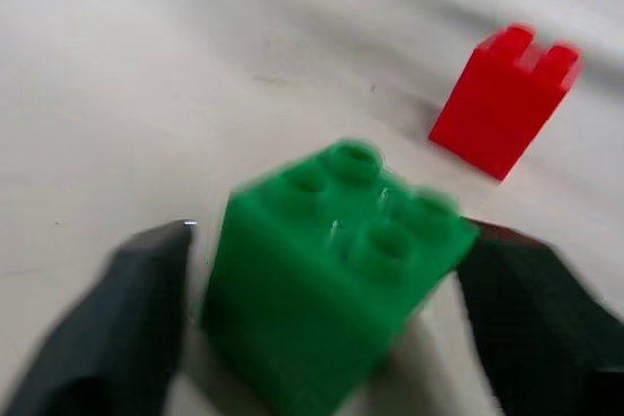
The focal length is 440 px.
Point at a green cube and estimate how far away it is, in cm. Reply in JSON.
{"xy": [331, 250], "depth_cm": 7.0}
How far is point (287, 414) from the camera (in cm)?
8.4
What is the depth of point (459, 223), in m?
0.083
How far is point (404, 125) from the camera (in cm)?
17.6
